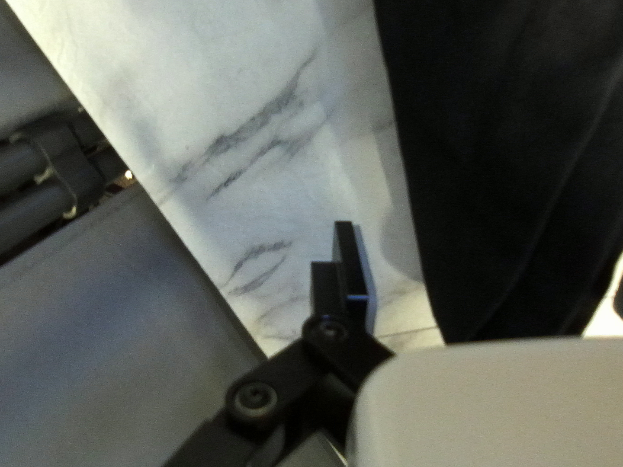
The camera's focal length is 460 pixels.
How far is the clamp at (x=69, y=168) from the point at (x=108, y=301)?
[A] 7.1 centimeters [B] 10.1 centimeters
A
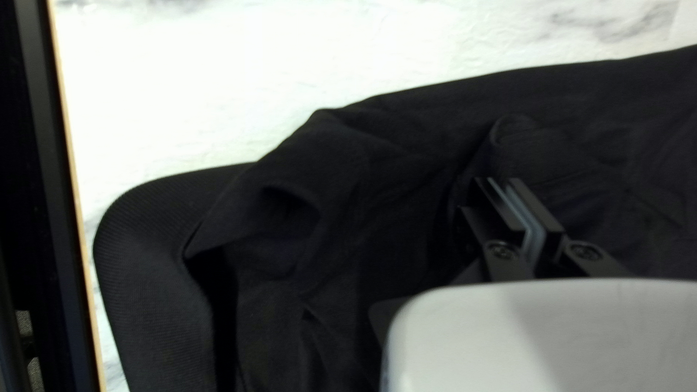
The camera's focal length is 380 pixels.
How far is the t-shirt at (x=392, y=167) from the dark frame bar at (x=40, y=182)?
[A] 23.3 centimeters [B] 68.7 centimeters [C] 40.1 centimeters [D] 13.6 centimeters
D
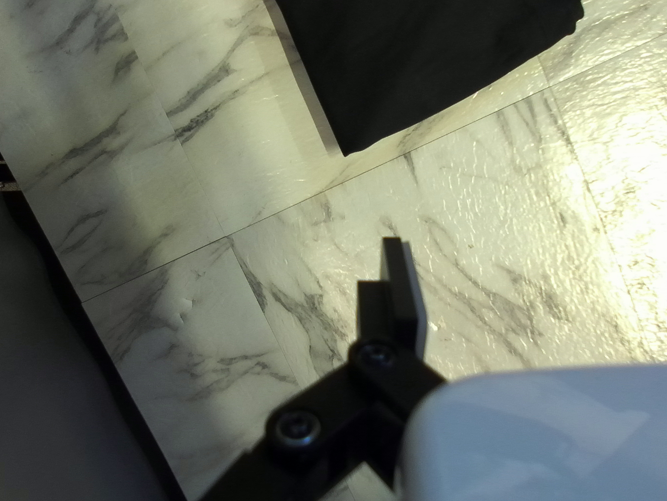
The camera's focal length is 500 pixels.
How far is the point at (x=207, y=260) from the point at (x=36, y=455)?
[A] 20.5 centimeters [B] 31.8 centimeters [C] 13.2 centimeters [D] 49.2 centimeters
A
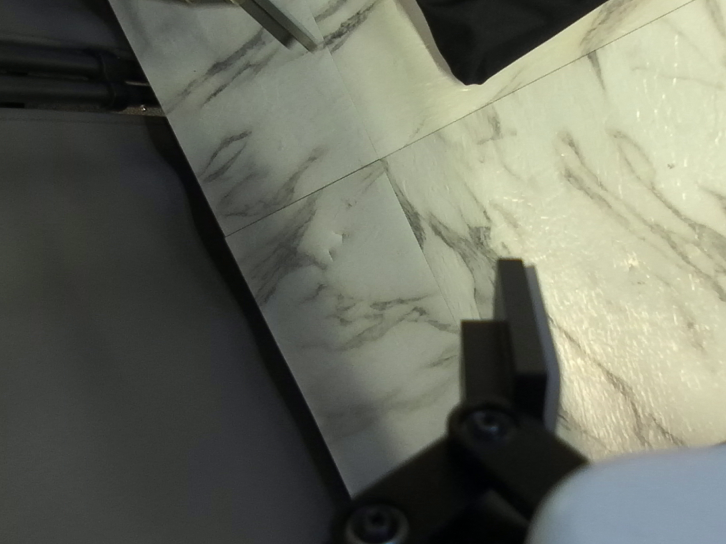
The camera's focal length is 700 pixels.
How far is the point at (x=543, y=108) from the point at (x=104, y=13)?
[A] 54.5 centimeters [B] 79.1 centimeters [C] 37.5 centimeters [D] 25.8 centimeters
C
